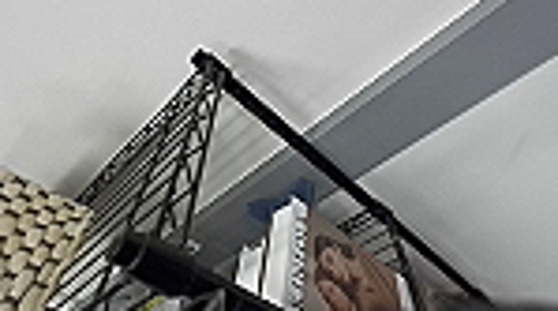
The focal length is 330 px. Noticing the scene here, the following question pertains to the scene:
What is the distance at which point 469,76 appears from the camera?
484 millimetres

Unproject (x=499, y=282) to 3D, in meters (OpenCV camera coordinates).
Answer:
(0.552, 0.318, 0.824)

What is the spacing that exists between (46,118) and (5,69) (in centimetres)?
9.6

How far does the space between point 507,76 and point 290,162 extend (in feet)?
1.18

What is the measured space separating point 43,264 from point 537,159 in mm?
742

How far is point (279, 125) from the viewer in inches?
20.01

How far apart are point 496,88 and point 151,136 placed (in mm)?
555

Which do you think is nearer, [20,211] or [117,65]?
[20,211]

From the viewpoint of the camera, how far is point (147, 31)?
47.1 cm

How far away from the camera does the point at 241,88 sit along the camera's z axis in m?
0.47

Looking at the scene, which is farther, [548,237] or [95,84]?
[548,237]

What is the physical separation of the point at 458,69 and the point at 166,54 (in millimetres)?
435

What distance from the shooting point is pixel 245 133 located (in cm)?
57.8

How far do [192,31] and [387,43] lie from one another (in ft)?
0.93

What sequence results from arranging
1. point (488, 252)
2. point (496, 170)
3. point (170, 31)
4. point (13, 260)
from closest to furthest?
point (13, 260)
point (170, 31)
point (496, 170)
point (488, 252)

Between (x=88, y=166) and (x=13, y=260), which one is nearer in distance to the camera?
(x=13, y=260)

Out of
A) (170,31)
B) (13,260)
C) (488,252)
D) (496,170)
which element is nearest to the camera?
(13,260)

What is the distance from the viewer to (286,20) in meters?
0.46

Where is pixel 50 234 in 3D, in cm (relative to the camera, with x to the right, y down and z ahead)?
(-24.4, 8.4, 34.6)

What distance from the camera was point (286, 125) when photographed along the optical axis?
1.694 feet

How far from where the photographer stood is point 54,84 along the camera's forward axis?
0.53 meters

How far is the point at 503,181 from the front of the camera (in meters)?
0.61

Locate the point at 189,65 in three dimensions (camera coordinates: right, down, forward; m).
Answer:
(-0.139, -0.139, 0.501)
